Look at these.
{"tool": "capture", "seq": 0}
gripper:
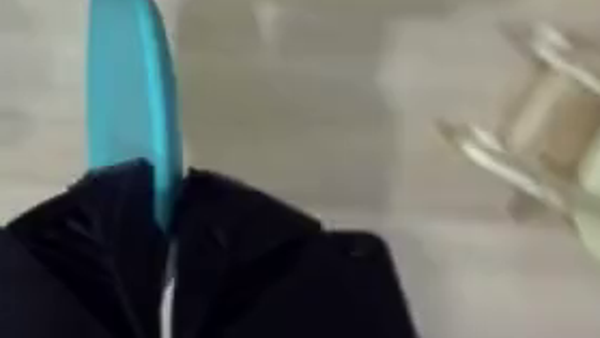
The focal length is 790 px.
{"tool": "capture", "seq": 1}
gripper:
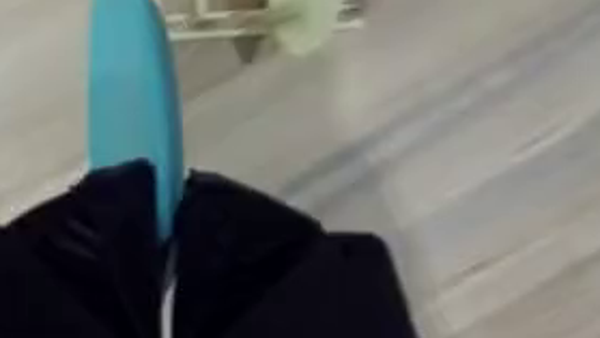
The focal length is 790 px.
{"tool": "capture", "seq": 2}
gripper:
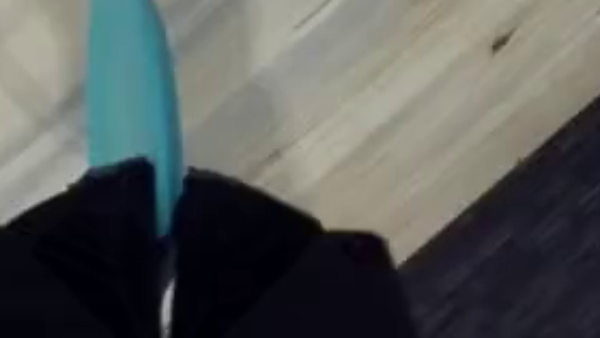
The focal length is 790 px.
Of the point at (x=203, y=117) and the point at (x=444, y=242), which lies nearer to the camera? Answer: point at (x=203, y=117)
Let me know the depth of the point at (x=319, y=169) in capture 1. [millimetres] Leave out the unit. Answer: 533
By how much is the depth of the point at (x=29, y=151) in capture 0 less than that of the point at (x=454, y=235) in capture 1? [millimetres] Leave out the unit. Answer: 111
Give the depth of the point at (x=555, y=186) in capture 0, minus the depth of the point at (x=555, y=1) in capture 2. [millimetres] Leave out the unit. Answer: -86
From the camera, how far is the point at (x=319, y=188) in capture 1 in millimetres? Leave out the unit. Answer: 534
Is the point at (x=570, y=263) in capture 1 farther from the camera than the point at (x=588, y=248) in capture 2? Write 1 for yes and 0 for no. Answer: 0
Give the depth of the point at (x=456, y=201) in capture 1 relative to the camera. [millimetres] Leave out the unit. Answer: 556
